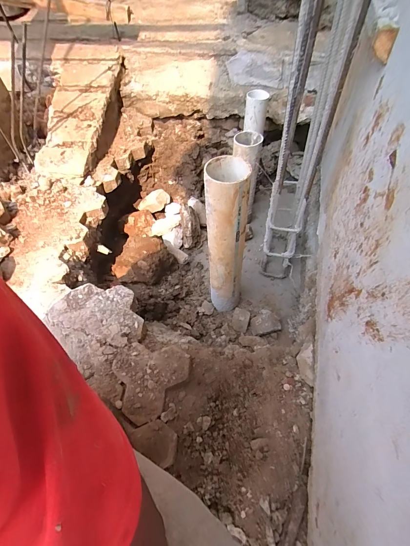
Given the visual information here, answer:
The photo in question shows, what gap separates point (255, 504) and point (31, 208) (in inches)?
44.93

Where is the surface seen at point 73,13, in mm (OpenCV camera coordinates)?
(-582, -1152, 1234)

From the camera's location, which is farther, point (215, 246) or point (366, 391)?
point (215, 246)

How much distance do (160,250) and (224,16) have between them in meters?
1.242

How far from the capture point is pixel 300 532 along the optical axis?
55.2cm

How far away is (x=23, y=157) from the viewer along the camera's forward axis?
1181mm

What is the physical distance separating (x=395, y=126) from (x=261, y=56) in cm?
102.0

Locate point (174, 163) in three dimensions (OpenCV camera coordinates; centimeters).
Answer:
(-15.2, -54.7, 138.2)

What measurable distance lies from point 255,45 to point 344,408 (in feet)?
4.680

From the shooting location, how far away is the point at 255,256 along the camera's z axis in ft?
4.172

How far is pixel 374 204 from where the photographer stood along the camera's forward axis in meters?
0.480

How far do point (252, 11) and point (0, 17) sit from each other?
4.077 ft

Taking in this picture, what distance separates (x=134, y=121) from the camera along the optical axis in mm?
1358

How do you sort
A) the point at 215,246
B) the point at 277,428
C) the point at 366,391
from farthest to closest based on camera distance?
the point at 215,246 → the point at 277,428 → the point at 366,391

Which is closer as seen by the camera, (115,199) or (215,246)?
(215,246)

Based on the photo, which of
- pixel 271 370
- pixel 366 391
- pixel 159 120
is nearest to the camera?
pixel 366 391

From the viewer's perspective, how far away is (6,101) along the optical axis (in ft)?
3.447

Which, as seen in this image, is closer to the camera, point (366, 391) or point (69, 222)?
point (366, 391)

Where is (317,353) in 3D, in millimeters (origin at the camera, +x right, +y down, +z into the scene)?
(267, 192, 660)

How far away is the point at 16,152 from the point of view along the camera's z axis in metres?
1.133

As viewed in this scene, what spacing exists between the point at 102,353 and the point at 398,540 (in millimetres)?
637

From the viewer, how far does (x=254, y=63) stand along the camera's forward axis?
1218mm

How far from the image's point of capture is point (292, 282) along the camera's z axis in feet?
3.814
